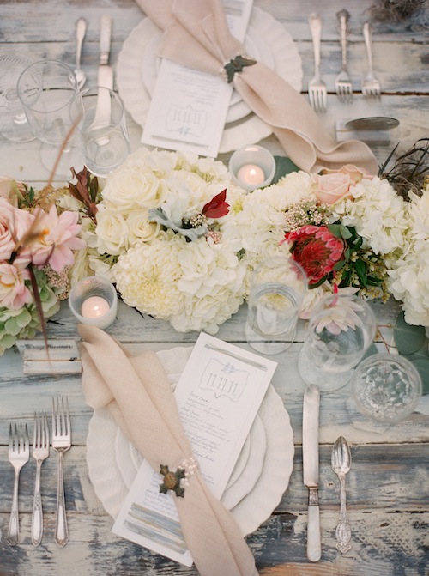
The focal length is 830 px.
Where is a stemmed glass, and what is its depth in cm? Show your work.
Pixel: (51, 112)
Edge pixels: (41, 60), (63, 176)
Apparent size = √((63 − 41)² + (176 − 60)²) = 118 px
Actual size ≈ 17.3 cm
Depth = focal length × actual size ÷ apparent size = 830 × 17.3 ÷ 118 = 121.7 cm
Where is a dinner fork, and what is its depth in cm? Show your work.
Pixel: (61, 448)
Edge pixels: (61, 397), (61, 546)
Apparent size = 546 − 397 = 149 px
Actual size ≈ 19.8 cm
Depth = focal length × actual size ÷ apparent size = 830 × 19.8 ÷ 149 = 110.3 cm
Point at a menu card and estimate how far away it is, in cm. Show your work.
Pixel: (210, 434)
Edge pixels: (145, 546), (244, 350)
Apparent size = √((244 − 145)² + (546 − 350)²) = 220 px
Actual size ≈ 28.8 cm
Depth = focal length × actual size ÷ apparent size = 830 × 28.8 ÷ 220 = 108.7 cm
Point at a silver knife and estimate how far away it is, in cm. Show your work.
Pixel: (311, 468)
Edge pixels: (311, 384), (314, 560)
Apparent size = √((314 − 311)² + (560 − 384)²) = 176 px
Actual size ≈ 23.1 cm
Depth = focal length × actual size ÷ apparent size = 830 × 23.1 ÷ 176 = 108.9 cm
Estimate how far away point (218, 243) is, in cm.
106.6
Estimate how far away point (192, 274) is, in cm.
104.5
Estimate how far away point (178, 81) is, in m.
1.25
